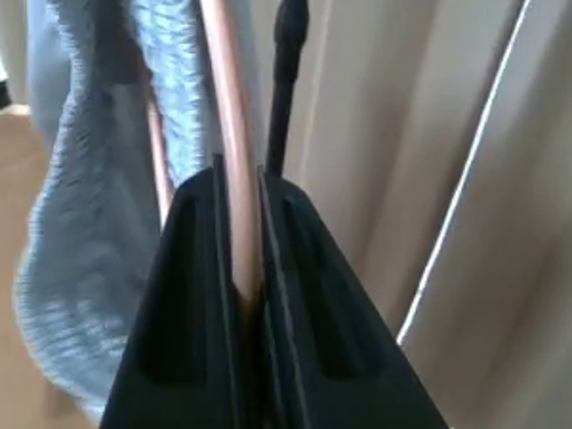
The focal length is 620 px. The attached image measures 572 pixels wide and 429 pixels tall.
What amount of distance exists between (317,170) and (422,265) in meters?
0.183

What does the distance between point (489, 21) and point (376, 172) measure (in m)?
0.242

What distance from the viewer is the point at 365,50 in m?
0.673

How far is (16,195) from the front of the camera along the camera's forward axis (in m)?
1.524

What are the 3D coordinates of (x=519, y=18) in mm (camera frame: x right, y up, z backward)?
(192, 164, -549)

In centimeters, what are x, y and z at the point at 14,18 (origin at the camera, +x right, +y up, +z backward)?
(-57.3, 41.7, -123.7)

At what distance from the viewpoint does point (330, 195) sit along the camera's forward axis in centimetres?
85.1

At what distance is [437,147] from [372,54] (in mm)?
120

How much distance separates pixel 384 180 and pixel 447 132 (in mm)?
121

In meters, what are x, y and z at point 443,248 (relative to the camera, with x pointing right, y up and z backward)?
(0.181, -0.041, -0.763)

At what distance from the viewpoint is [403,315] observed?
2.921 feet

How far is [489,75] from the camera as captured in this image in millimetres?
594

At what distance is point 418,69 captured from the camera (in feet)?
2.126

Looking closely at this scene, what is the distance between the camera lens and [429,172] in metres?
0.709

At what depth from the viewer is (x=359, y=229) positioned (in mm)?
843

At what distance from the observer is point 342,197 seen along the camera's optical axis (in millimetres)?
834
